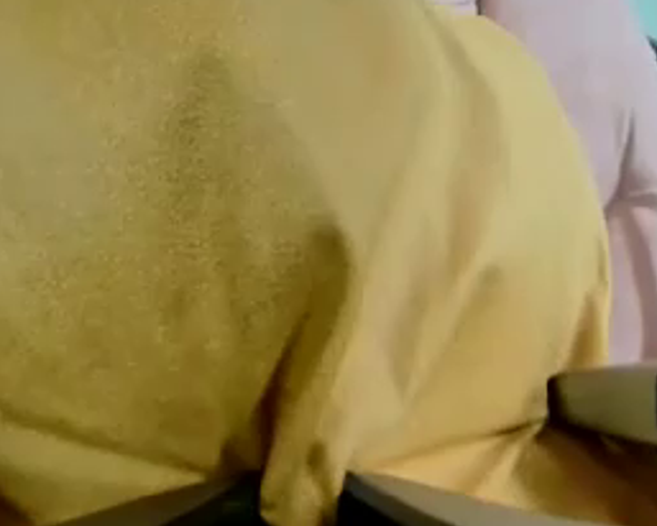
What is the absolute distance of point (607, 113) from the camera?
265mm

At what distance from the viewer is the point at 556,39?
0.274 metres

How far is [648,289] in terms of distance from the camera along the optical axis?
0.244 meters

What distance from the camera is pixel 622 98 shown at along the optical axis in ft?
0.862

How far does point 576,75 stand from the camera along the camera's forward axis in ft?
0.885

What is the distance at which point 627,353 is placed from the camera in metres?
0.243

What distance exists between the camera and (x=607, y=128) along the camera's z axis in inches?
10.45
